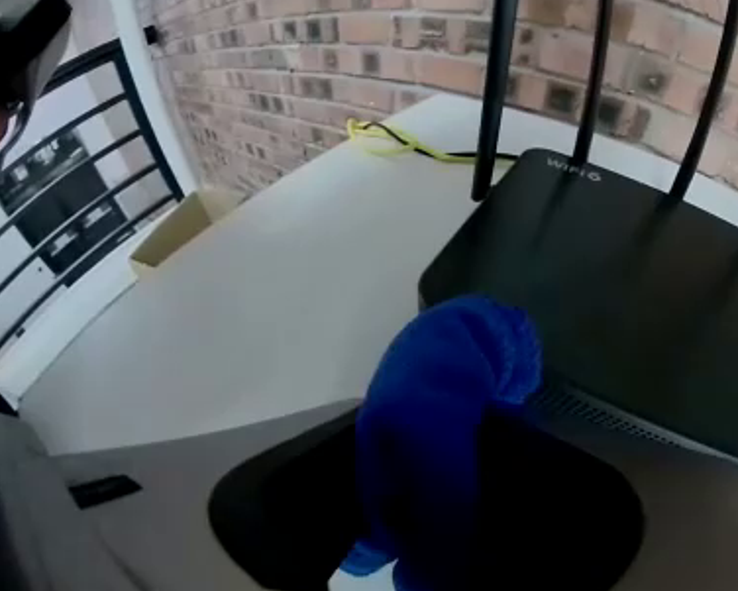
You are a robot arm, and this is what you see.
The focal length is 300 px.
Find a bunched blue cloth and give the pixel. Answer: x=436, y=436
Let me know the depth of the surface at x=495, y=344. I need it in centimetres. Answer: 9.4 cm.
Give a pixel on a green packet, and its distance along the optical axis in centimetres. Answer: I don't see any green packet in this image.
